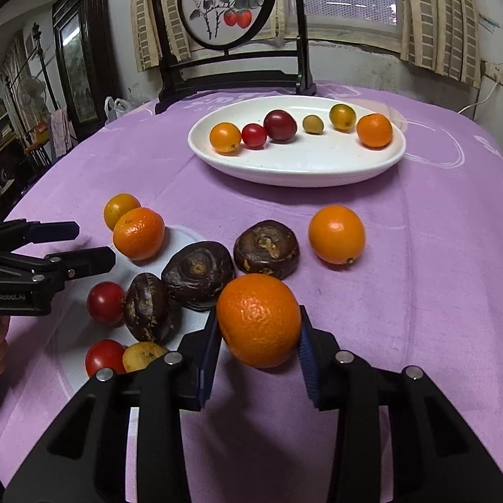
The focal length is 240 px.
<question>A person faces the camera. To push the tomato at (106,353) toward the orange fruit at (257,310), which way should they slide it, their right or left? Format: JSON</question>
<answer>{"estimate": "left"}</answer>
<question>If the tomato at (106,353) were moved to the other side of the orange fruit at (257,310), which way would it travel in the picture, right or left? Format: JSON</question>
<answer>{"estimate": "right"}</answer>
